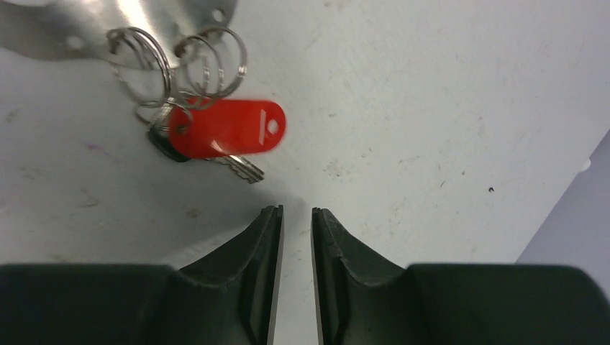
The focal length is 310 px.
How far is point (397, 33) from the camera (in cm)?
15.9
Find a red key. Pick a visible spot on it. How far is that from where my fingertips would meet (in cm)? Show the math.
Where the fingertips would meet: at (296, 210), depth ~ 14.9 cm
Red key: at (238, 127), depth ~ 12.2 cm
Forward = object depth - fingertip depth = 12.2 - 14.9 = -2.7 cm
Right of the fingertips ~ -2.2 cm
Down from the fingertips ~ -3.6 cm
Straight-line distance = sqrt(forward**2 + right**2 + down**2) = sqrt((-2.7)**2 + (-2.2)**2 + (-3.6)**2) = 5.0 cm
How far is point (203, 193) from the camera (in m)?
0.128
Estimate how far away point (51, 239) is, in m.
0.102
